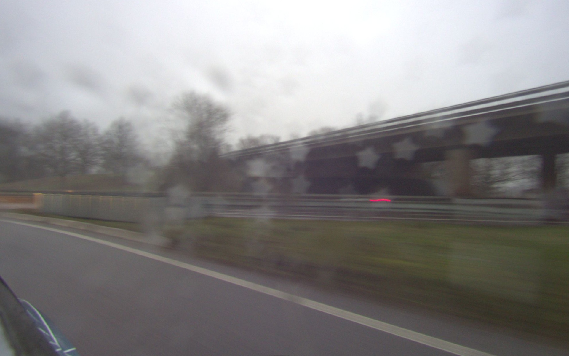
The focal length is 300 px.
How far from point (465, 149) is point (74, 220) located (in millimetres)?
25297

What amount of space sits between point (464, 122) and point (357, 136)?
376 inches

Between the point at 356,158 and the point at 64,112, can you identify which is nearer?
the point at 356,158

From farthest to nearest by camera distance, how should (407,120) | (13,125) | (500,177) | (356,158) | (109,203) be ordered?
1. (13,125)
2. (500,177)
3. (356,158)
4. (407,120)
5. (109,203)

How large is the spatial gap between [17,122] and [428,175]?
3209 inches

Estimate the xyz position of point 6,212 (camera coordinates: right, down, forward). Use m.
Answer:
(-10.46, 1.30, 11.30)

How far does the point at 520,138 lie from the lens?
79.8 ft

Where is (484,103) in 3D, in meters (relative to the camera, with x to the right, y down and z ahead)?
(14.47, -5.03, 20.93)

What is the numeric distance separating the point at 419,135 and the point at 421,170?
22110 mm

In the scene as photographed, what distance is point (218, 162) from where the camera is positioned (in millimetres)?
45405

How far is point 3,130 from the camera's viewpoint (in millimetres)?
62734

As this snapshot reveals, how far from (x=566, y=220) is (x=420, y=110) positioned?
16.7 metres

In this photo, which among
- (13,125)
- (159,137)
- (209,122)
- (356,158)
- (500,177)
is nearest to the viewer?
(209,122)

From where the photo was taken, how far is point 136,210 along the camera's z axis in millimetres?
9378

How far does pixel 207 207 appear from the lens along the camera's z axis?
12.2 meters

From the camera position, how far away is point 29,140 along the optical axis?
196ft

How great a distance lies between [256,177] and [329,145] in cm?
1463

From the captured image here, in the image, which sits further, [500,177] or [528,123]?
[500,177]

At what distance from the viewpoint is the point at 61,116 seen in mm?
51633

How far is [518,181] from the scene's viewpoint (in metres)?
50.2

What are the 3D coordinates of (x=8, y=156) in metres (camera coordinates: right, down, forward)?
(-57.20, -4.15, 62.29)

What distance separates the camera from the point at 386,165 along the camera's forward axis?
152 feet

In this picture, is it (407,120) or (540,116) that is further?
(407,120)
